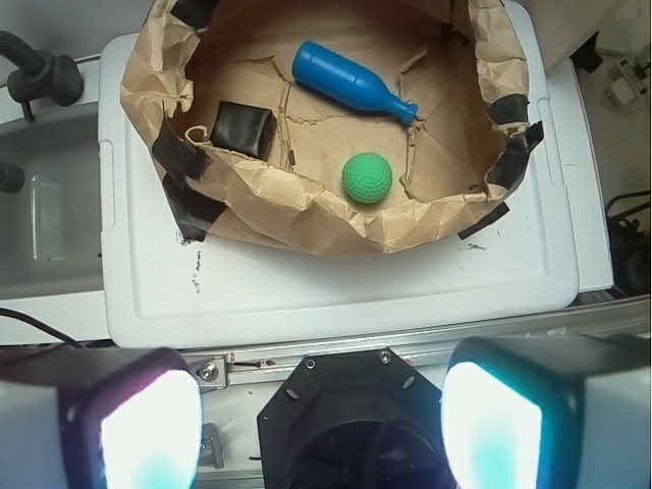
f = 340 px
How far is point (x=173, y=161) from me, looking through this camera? Maybe 19.9cm.
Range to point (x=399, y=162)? 30.2cm.
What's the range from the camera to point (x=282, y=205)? Looks like 18.9cm.
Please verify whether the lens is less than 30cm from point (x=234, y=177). yes
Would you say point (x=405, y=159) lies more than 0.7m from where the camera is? no
